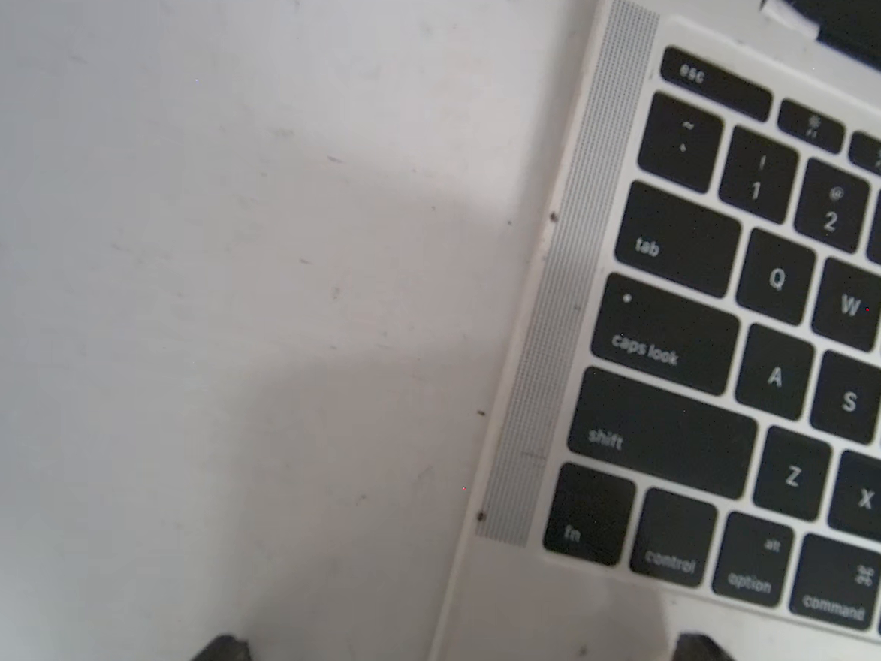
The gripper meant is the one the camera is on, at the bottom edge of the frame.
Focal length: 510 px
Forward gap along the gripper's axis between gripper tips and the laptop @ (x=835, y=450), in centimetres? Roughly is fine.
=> 3 centimetres
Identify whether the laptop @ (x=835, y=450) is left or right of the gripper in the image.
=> right
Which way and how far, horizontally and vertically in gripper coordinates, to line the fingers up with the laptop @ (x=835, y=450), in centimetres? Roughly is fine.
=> 8 centimetres right / 2 centimetres up
